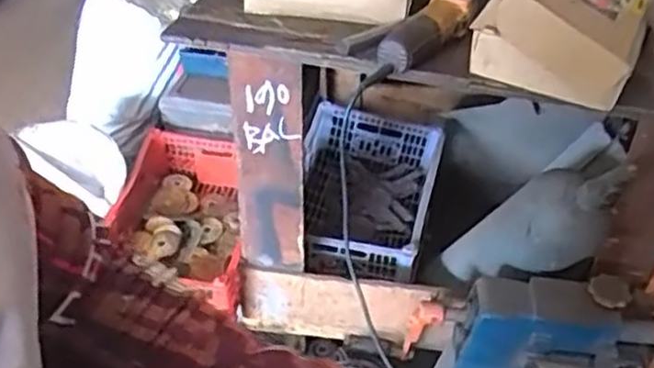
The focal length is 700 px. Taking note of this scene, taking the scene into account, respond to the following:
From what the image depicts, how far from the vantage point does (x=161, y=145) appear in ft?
5.473

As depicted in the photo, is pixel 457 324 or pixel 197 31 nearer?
pixel 197 31

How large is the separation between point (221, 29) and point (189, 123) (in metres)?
0.626

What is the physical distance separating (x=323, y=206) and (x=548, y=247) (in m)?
0.642

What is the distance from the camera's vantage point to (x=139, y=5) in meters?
1.634

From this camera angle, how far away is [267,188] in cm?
130.0

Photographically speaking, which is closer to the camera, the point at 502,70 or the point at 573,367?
the point at 502,70

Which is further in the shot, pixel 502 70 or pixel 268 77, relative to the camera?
pixel 268 77

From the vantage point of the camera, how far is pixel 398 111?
2.020m

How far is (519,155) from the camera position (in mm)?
1798

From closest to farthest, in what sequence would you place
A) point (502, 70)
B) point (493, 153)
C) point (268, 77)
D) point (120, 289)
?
point (120, 289) → point (502, 70) → point (268, 77) → point (493, 153)

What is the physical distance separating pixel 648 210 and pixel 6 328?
1.086 m

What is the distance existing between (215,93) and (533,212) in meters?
0.813

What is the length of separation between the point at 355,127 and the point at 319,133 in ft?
0.296

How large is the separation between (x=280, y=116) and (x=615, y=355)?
26.81 inches

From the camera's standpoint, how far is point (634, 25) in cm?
102.4

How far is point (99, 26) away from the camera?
1693 millimetres

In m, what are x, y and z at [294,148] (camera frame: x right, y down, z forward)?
(-0.055, -0.061, 1.206)

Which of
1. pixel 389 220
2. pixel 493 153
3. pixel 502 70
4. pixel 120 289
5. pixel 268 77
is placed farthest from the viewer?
pixel 493 153

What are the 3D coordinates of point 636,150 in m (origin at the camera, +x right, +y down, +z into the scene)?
(0.497, -0.055, 1.106)

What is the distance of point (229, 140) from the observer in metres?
1.646

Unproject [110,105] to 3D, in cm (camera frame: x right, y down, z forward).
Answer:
(-53.3, -19.5, 176.6)

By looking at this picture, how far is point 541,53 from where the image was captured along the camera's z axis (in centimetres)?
93.1
